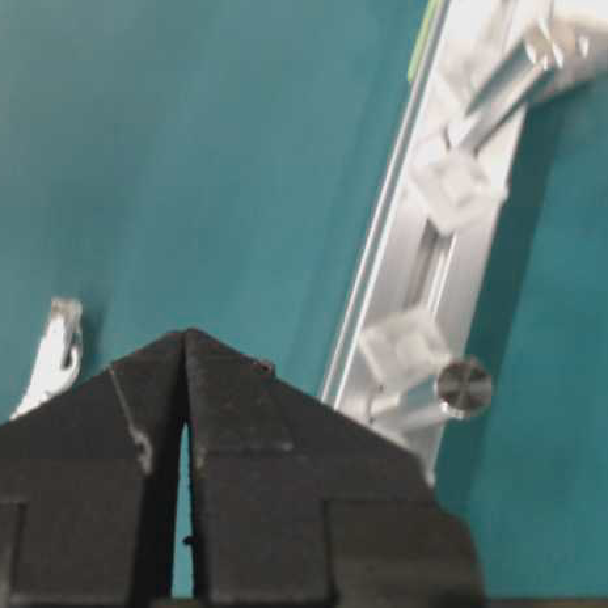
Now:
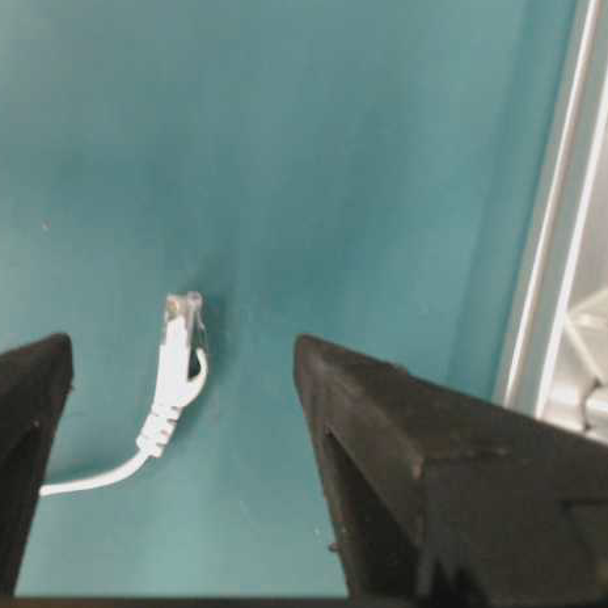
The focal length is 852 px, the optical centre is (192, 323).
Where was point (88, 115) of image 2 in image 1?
[10, 154]
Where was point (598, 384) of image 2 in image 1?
[380, 383]
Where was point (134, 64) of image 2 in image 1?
[53, 121]
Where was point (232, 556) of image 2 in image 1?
hidden
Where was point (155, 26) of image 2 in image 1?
[74, 96]
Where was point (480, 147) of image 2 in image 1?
[318, 217]
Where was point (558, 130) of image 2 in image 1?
[377, 209]
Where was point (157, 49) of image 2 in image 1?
[73, 112]
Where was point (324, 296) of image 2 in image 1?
[183, 317]
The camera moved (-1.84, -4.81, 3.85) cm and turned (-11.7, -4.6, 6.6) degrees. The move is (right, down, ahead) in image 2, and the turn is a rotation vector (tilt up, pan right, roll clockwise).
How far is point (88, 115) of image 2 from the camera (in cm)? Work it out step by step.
Match in image 1: (10, 154)
Lens distortion: small
Without the rotation = (10, 154) rotated by (11.7, 4.6, -6.6) degrees = (42, -13)
Shift in y = -13 - 115 = -128 px
Pixels from centre = -13 - 323 = -336 px
Depth = (focal length * move down - pixels from centre * move ahead) / shift = (852 * (-4.81) - (-336) * 3.85) / (-128) = (-4098.12 - (-1293.6)) / (-128) = -2804.52 / (-128) = 21.9 cm
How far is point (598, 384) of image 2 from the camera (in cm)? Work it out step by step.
Match in image 1: (380, 383)
Lens distortion: small
Without the rotation = (380, 383) rotated by (11.7, 4.6, -6.6) degrees = (451, 181)
Shift in y = 181 - 384 = -203 px
Pixels from centre = 181 - 323 = -142 px
Depth = (focal length * move down - pixels from centre * move ahead) / shift = (852 * (-4.81) - (-142) * 3.85) / (-203) = (-4098.12 - (-546.7)) / (-203) = -3551.42 / (-203) = 17.5 cm
